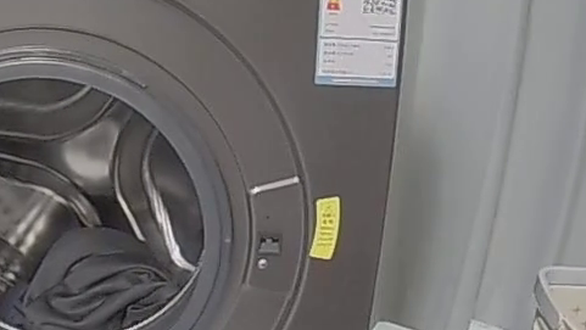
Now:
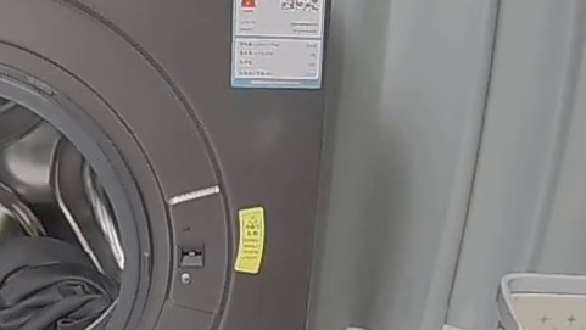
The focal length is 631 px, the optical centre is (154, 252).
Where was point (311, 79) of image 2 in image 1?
[387, 79]
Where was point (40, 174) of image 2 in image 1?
[99, 167]
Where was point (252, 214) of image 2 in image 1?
[328, 204]
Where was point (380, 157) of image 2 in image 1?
[413, 156]
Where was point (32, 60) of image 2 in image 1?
[125, 54]
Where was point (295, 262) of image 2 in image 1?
[366, 249]
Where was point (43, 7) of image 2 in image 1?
[138, 5]
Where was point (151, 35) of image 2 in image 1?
[241, 34]
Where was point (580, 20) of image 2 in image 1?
out of view
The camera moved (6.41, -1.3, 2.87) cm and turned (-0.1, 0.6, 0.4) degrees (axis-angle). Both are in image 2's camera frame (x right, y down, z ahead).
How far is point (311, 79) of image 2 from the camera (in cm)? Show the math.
In image 1: (387, 79)
Lens distortion: too large to triangulate
Depth by eye ≈ 45.5 cm
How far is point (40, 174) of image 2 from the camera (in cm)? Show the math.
In image 1: (99, 167)
Lens distortion: small
Without the rotation = (99, 167) rotated by (0.1, -0.6, -0.4) degrees = (92, 166)
Disparity in x = 92 − 40 = 52 px
Pixels from centre = 92 − 154 = -62 px
Depth = (focal length × move right − pixels from centre × move ahead) ÷ disparity = (631 × 6.41 − (-62) × 2.87) ÷ 52 = (4044.71 − (-177.94)) ÷ 52 = 4222.65 ÷ 52 = 81.2 cm
